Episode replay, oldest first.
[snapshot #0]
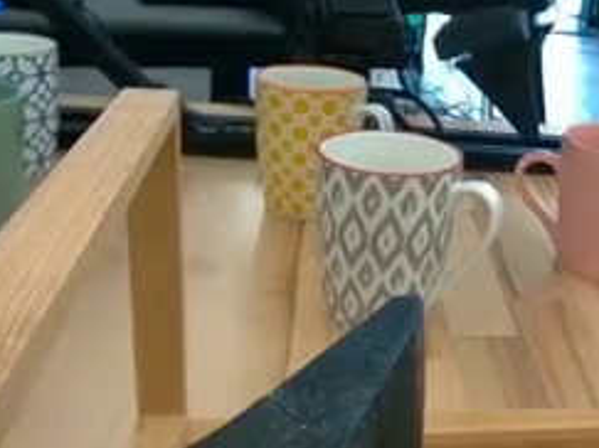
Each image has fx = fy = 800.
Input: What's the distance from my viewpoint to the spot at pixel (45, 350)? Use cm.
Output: 16.5 cm
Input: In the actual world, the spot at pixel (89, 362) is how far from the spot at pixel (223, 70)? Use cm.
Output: 67.1 cm
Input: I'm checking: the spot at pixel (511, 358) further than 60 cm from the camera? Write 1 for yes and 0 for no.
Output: 0
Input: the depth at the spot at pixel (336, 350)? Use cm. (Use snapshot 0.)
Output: 8.8 cm
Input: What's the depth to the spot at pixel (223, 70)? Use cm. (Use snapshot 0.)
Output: 106.6 cm
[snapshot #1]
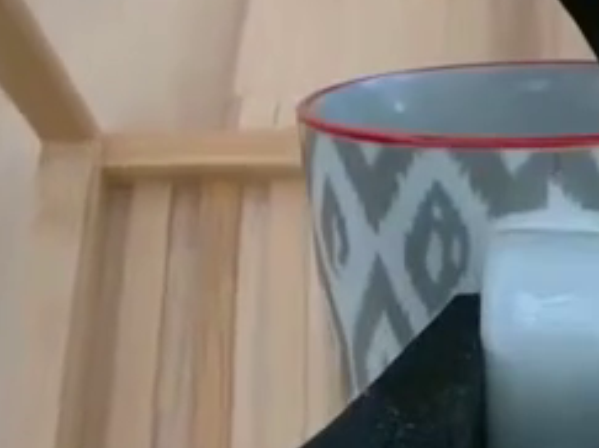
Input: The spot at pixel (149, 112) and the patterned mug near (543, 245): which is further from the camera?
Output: The spot at pixel (149, 112)
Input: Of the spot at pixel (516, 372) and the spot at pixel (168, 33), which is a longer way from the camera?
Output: The spot at pixel (168, 33)
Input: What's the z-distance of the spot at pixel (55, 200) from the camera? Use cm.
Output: 32.3 cm
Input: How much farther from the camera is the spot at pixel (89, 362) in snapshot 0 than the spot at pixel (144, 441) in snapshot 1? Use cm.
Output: 14.3 cm
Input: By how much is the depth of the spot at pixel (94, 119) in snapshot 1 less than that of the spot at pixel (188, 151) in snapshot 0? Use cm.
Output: 40.0 cm
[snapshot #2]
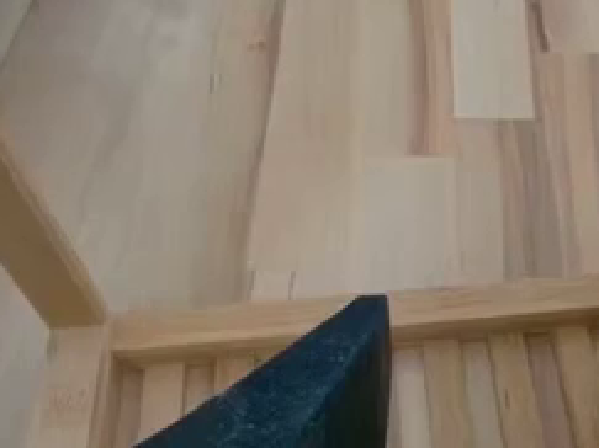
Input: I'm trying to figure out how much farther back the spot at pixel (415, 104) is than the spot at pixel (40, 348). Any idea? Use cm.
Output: 6.0 cm
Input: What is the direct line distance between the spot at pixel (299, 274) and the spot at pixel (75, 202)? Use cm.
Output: 10.9 cm
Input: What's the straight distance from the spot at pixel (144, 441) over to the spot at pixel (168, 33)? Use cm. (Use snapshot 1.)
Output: 17.9 cm
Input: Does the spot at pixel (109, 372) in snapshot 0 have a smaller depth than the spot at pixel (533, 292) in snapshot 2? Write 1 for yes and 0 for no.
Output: 0
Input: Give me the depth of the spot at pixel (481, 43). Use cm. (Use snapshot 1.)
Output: 37.0 cm
